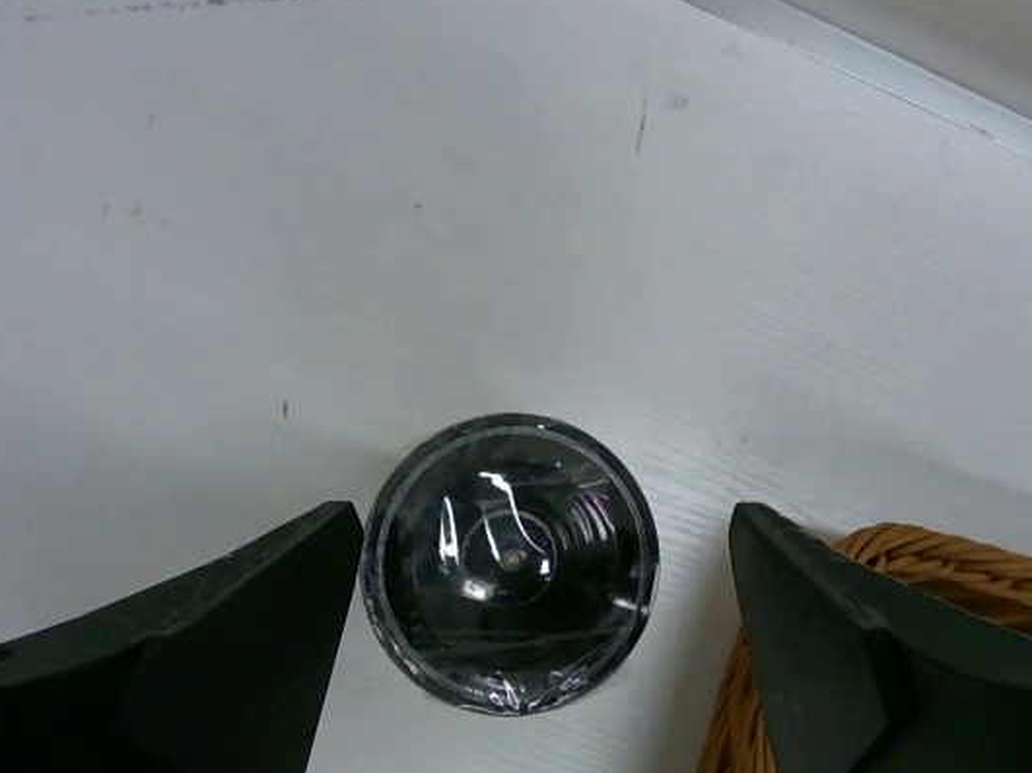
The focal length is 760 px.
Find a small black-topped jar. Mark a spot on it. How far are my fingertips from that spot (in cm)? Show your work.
Where the fingertips would meet: pixel (542, 520), depth ≈ 14.9 cm
Small black-topped jar: pixel (510, 560), depth ≈ 15.6 cm
Forward = object depth - fingertip depth = 15.6 - 14.9 = 0.7 cm
Right of the fingertips ≈ -0.7 cm
Down from the fingertips ≈ 0.9 cm
Total distance = √(forward² + right² + down²) = √(0.7² + (-0.7)² + 0.9²) = 1.3 cm
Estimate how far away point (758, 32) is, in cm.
33.0
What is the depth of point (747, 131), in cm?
32.1
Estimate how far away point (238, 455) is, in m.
0.28
